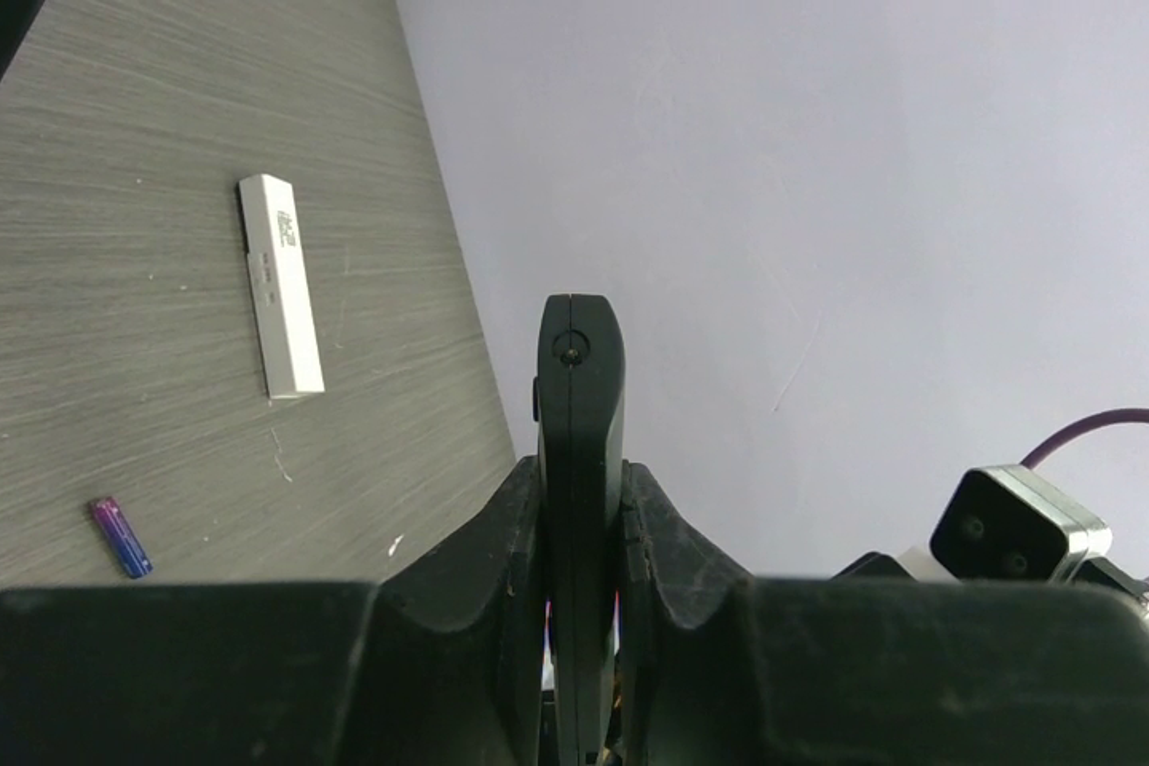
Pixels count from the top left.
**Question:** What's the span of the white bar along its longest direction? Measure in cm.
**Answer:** ~15.3 centimeters

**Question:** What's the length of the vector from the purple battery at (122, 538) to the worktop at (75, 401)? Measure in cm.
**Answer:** ~7.1 centimeters

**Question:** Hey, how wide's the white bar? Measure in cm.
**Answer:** ~3.6 centimeters

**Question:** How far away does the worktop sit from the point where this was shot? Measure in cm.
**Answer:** ~33.5 centimeters

